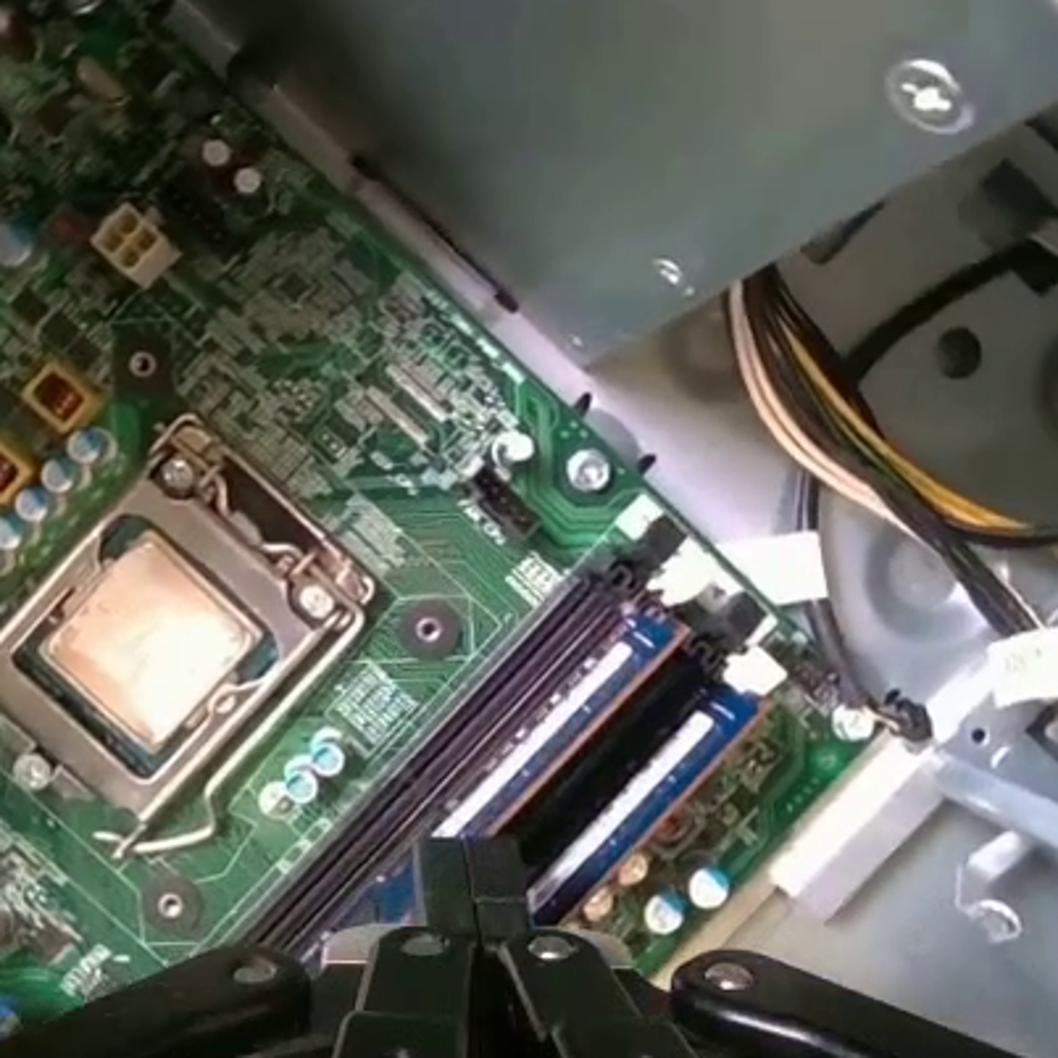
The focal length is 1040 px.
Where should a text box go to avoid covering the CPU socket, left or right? Right
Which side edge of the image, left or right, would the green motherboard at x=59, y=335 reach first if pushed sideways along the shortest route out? Left
